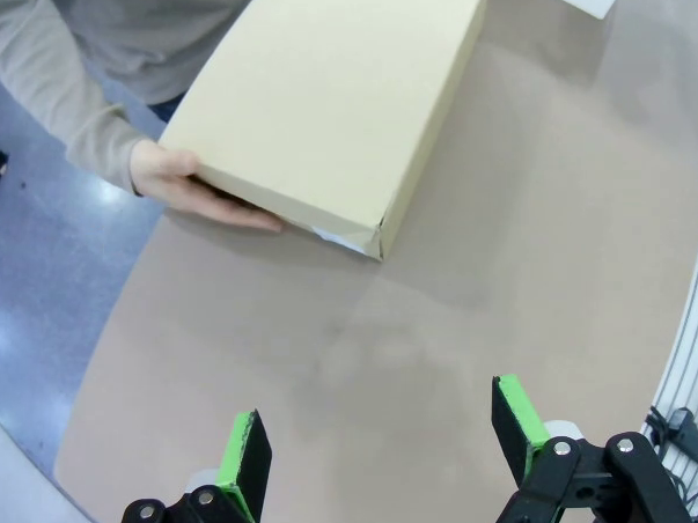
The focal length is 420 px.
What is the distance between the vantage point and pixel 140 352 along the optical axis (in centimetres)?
43.2

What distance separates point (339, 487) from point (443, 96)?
395mm

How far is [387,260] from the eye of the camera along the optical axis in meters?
0.428

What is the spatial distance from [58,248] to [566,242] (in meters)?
1.814

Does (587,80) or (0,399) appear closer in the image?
(587,80)

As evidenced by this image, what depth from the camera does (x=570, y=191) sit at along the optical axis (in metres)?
0.424

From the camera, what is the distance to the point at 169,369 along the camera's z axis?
0.425 metres

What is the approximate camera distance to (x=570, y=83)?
17.70 inches

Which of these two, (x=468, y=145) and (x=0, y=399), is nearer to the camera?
(x=468, y=145)

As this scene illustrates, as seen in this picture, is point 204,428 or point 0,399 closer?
point 204,428

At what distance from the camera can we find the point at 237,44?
1.166ft

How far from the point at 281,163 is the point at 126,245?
136.8 centimetres

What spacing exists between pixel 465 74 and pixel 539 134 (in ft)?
0.376

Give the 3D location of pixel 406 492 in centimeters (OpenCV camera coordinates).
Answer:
(5.9, 23.4, 38.0)

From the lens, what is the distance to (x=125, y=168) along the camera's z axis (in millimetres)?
346

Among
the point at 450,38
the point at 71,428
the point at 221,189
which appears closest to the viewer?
the point at 450,38

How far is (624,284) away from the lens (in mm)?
399

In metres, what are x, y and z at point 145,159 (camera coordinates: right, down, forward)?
(-0.180, -0.091, 0.336)

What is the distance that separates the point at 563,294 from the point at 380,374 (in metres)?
0.210

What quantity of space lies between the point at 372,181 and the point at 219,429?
11.80 inches

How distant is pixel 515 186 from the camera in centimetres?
43.0

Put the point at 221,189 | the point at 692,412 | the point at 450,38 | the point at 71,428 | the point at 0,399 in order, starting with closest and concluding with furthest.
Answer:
the point at 450,38, the point at 221,189, the point at 71,428, the point at 692,412, the point at 0,399

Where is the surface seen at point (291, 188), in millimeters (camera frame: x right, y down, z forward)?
(-45, -57, 321)
